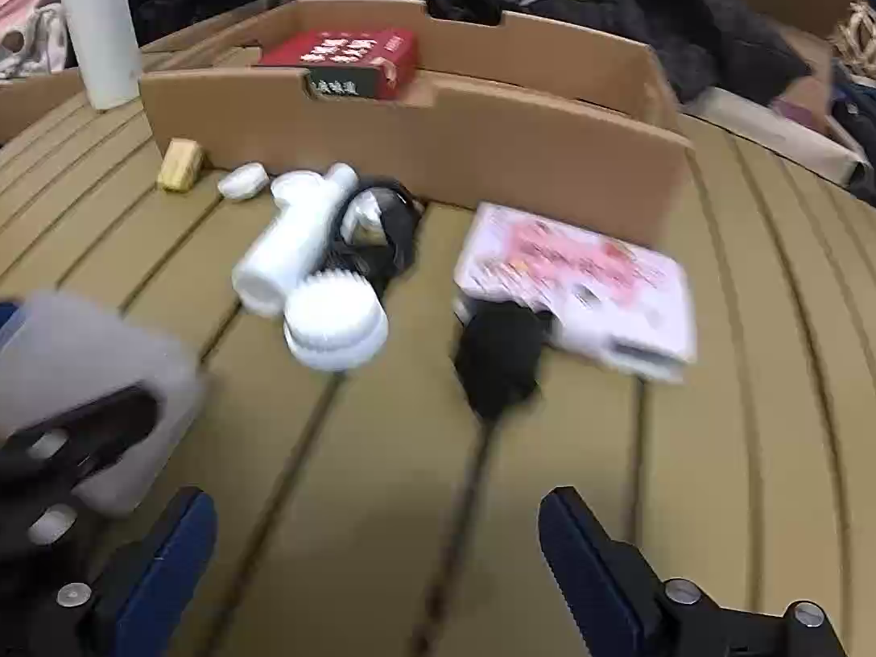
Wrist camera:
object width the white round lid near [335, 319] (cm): 3.9
